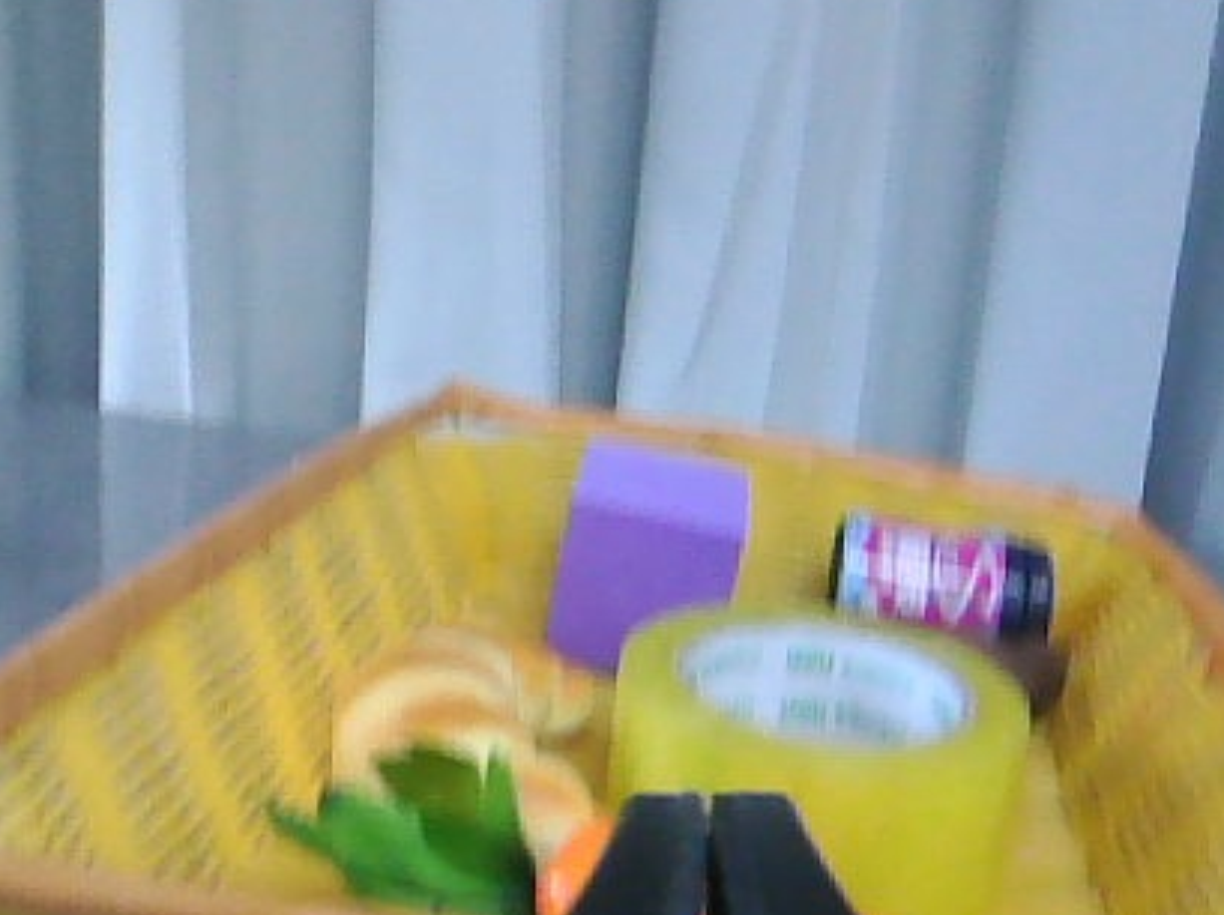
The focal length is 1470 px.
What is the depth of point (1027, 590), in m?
0.532
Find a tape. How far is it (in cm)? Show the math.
Position in the image: (899, 799)
Endpoints: (615, 711), (1011, 804)
Apparent span = √((1011 − 615)² + (804 − 711)²) = 407 px
Real span ≈ 10.2 cm
Distance = focal length × real span ÷ apparent span = 1470 × 10.2 ÷ 407 = 36.8 cm
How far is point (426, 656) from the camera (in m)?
0.389
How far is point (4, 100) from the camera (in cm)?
74.5
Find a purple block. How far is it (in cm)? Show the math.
Position in the image: (659, 518)
Endpoints: (563, 545), (735, 583)
Apparent span = √((735 − 563)² + (583 − 545)²) = 176 px
Real span ≈ 5.8 cm
Distance = focal length × real span ÷ apparent span = 1470 × 5.8 ÷ 176 = 48.4 cm
